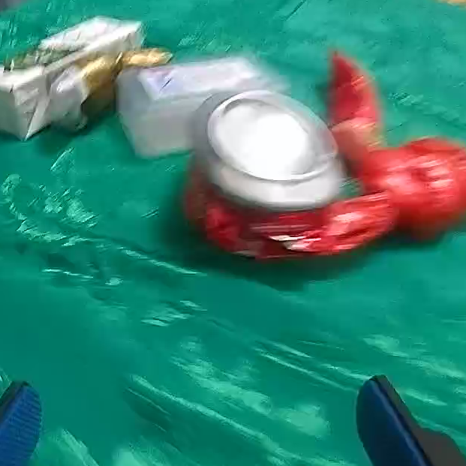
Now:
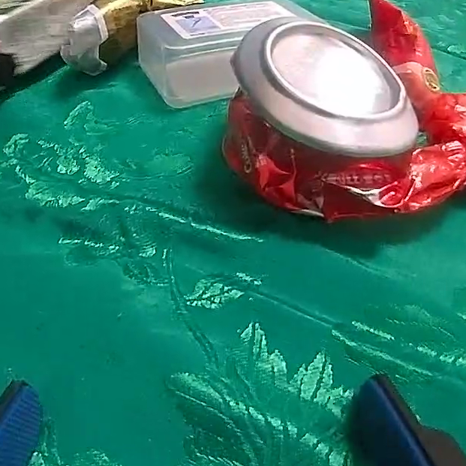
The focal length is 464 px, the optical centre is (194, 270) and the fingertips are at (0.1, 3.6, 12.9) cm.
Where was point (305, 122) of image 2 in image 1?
[238, 183]
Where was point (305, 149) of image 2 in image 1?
[236, 205]
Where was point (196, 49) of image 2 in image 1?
[164, 108]
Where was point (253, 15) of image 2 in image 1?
[218, 75]
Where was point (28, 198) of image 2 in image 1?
[19, 233]
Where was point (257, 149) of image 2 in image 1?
[206, 200]
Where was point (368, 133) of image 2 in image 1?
[291, 191]
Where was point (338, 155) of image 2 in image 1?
[263, 210]
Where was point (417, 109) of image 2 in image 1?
[350, 165]
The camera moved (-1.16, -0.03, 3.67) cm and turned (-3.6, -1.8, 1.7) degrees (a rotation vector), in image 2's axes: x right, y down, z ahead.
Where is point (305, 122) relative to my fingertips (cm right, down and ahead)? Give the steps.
Same point in image 1: (238, 183)
Lens distortion: too large to triangulate
Depth ≈ 12.7 cm
Right of the camera ≈ 3.2 cm
Down from the camera ≈ -4.3 cm
From the fingertips = (right, down, depth) - fingertips = (3.2, -4.3, 12.7) - (0.1, 3.6, 12.9) = (3.1, -7.9, -0.2) cm
Is that point where the fingertips would close? no
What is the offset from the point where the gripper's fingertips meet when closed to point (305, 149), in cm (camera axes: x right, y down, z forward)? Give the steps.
Same point in image 1: (236, 205)
Lens distortion: small
Corrected for the turn = (236, 205) rotated by (3.6, 1.8, -1.7) degrees = (249, 173)
Disparity in x = 249 - 305 = -56 px
Pixels from centre = 249 - 194 = 55 px
Depth = (focal length * move right - pixels from centre * move ahead) / disparity = (464 * (-1.16) - 55 * 3.67) / (-56) = (-538.24 - 201.85) / (-56) = -740.09 / (-56) = 13.2 cm
Right of the camera ≈ 3.3 cm
Down from the camera ≈ -3.6 cm
From the fingertips = (right, down, depth) - fingertips = (3.3, -3.6, 13.2) - (0.1, 3.6, 12.9) = (3.2, -7.2, 0.3) cm
Is that point where the fingertips would close? no
